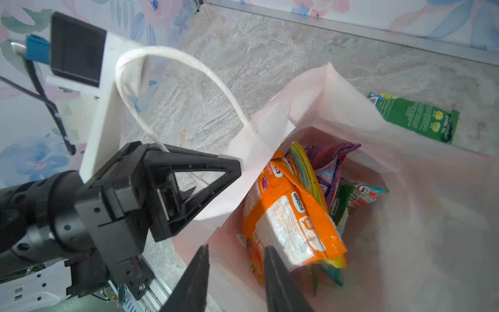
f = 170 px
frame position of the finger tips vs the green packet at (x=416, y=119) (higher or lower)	Lower.
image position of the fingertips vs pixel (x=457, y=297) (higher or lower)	Higher.
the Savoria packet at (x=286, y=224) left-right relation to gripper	Right.
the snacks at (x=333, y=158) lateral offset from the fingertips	0.12 meters to the right.
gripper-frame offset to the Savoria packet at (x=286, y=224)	0.05 meters to the right, 0.05 meters down, 0.07 meters forward.
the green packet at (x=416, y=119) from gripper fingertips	0.40 meters.
